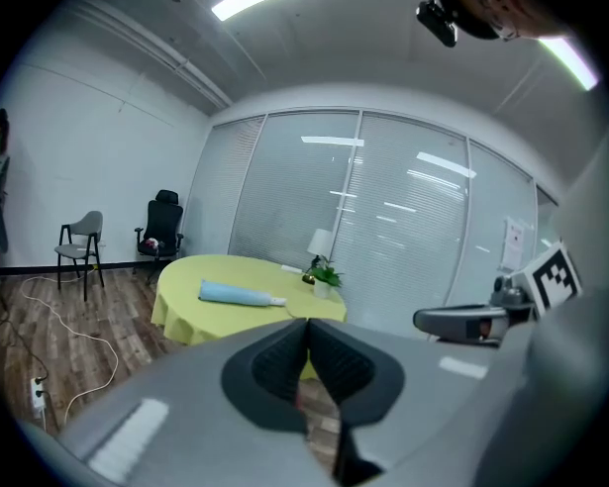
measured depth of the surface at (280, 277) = 0.9m
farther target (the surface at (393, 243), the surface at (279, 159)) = the surface at (279, 159)
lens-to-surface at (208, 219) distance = 1.7m
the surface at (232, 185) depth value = 1.6m
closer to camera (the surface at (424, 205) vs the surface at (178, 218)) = the surface at (424, 205)
